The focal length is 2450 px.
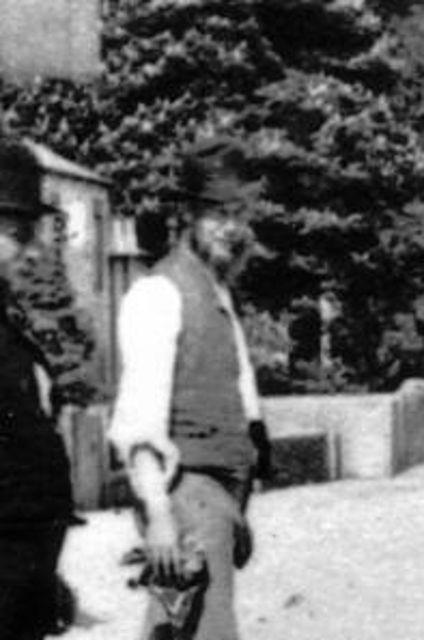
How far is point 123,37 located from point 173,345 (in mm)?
5782

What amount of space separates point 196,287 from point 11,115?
5279mm

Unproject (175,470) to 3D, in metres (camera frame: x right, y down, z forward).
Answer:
(-0.08, 0.33, 5.34)

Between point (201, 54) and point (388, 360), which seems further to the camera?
point (388, 360)

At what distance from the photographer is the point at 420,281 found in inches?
649

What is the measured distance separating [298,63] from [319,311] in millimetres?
1811

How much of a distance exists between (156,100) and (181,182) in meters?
5.99

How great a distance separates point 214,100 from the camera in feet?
46.9

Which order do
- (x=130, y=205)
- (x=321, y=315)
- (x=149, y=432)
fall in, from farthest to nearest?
(x=321, y=315)
(x=130, y=205)
(x=149, y=432)

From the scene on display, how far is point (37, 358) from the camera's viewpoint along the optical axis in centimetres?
419

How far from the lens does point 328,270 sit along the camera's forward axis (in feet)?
43.7

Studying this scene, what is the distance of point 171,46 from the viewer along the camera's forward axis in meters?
11.6

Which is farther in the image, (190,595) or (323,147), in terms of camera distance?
(323,147)

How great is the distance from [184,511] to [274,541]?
7.01m

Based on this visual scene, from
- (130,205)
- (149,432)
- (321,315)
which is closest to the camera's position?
(149,432)

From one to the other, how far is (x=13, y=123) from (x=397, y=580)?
2.64 m

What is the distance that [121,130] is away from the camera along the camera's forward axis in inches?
442

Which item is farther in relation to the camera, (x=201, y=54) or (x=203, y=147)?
(x=201, y=54)

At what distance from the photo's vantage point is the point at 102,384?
38.2ft

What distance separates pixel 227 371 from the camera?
213 inches

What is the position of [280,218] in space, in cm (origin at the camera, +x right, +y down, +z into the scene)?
(39, -57, 1380)

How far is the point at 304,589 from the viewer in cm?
1056

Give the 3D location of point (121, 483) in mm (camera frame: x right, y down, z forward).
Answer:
(-420, 761, 11391)
